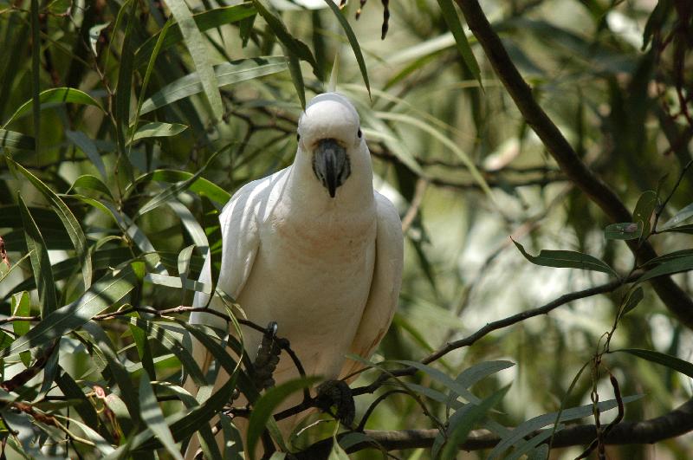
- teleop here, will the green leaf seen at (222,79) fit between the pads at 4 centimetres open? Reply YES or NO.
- YES
